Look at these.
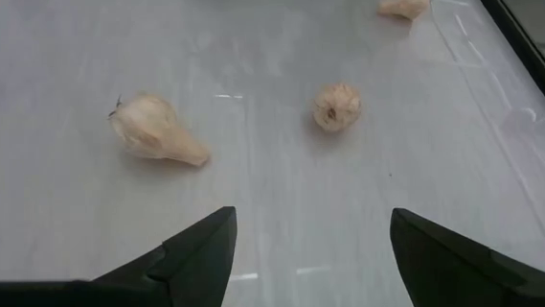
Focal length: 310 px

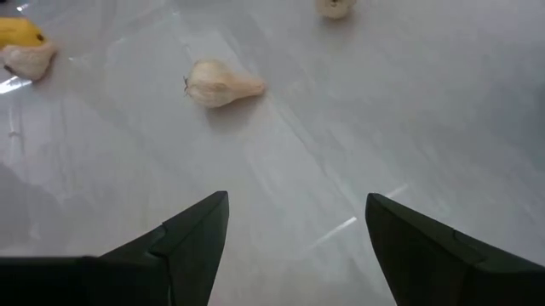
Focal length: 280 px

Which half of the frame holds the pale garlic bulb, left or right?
Left.
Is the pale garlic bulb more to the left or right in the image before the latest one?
Right.
